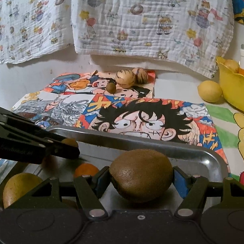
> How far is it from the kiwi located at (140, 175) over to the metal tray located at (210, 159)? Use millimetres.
119 mm
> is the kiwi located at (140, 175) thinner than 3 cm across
nope
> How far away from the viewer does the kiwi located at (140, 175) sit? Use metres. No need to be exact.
0.12 m
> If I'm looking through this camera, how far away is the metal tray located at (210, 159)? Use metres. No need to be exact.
0.19 m
